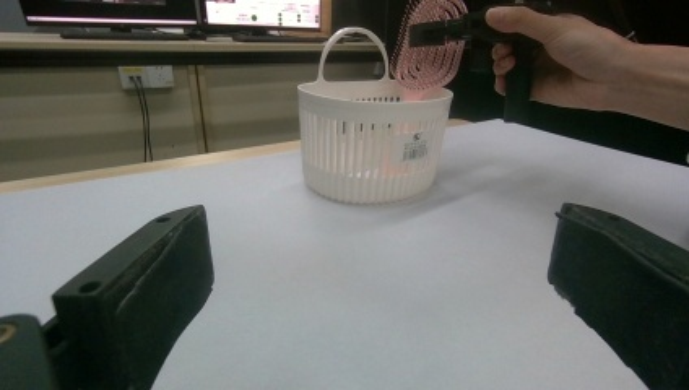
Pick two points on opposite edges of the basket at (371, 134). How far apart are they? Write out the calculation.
Real size ≈ 14.0 cm
Edges: (299, 104), (442, 134)
Size in the image = √((442 − 299)² + (134 − 104)²) = 146 px
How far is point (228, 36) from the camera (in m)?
1.590
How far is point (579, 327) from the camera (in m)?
0.213
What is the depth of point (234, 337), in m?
0.196
